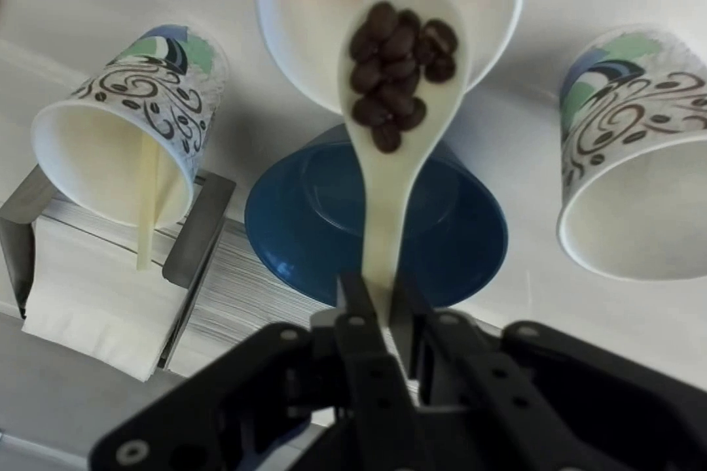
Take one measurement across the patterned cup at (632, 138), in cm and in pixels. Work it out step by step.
Physical size ≈ 13.3 cm
Opposite edges: (632, 27), (632, 279)
Size in the image = 279 - 27 = 252 px
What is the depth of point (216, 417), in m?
0.091
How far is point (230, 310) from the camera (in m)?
0.396
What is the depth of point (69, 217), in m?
0.350
